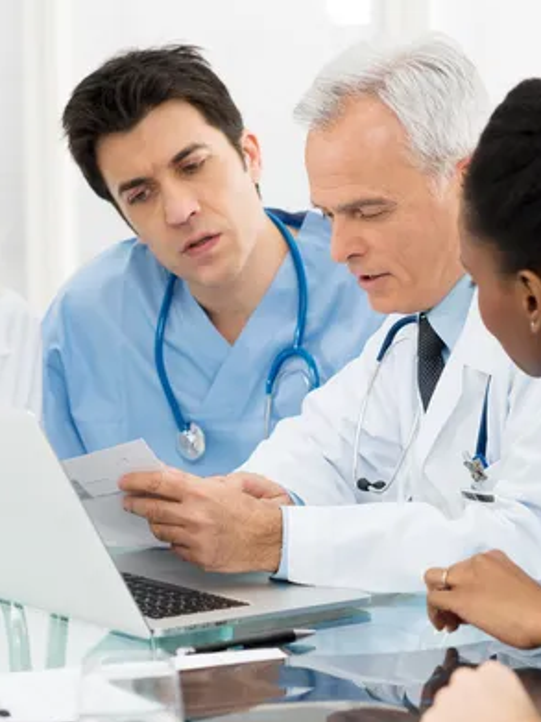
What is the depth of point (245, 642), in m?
2.185
